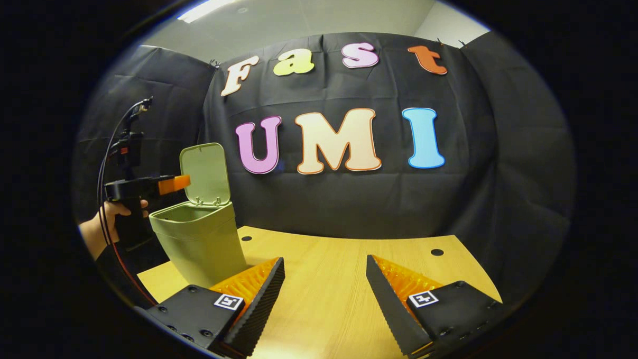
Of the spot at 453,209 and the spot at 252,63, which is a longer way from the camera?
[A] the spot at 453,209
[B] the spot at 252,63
[B] the spot at 252,63
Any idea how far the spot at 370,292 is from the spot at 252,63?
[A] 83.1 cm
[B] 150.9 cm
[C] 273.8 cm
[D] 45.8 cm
[B] 150.9 cm
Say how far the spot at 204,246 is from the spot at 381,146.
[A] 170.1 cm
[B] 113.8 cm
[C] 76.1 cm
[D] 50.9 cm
[C] 76.1 cm
